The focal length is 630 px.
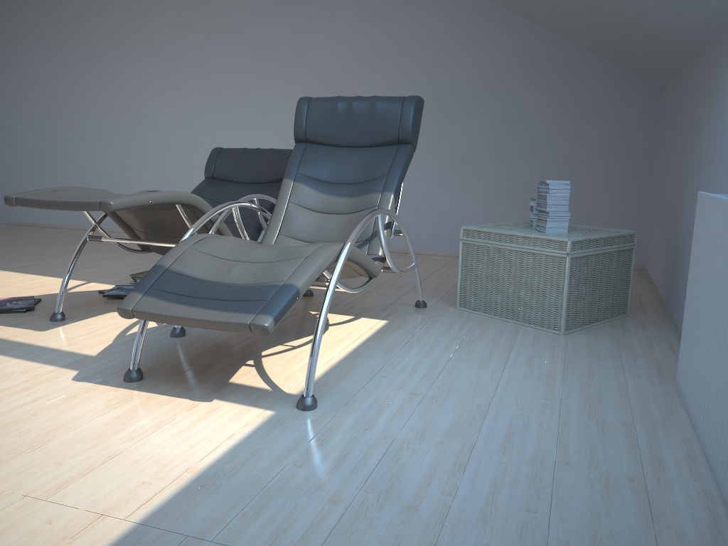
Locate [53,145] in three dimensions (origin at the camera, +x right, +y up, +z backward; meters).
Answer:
(-3.58, 1.47, -7.28)

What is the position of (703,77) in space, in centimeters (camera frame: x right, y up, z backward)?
(180, 104, -334)

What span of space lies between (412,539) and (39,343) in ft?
7.31

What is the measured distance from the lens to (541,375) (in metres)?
2.70

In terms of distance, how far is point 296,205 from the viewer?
3.45 m

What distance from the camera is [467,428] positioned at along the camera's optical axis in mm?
2148

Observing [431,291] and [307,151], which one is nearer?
[307,151]

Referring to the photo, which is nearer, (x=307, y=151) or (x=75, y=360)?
(x=75, y=360)

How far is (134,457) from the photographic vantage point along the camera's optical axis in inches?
74.3

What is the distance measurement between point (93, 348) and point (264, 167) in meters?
1.95

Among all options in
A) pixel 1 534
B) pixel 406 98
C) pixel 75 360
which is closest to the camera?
pixel 1 534

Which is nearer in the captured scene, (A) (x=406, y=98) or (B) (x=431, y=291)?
(A) (x=406, y=98)

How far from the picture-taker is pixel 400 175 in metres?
3.37

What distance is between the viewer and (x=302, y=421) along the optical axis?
85.6 inches

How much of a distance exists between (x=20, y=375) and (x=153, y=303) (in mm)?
743

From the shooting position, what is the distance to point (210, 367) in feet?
8.85

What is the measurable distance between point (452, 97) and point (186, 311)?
4152 millimetres

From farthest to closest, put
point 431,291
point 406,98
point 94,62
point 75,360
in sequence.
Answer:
1. point 94,62
2. point 431,291
3. point 406,98
4. point 75,360

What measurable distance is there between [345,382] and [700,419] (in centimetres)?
128

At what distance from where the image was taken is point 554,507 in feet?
5.48

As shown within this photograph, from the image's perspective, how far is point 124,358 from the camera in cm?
279

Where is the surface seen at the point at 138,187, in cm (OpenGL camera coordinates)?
(-249, 95, -699)

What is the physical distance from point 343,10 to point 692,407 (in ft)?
16.1
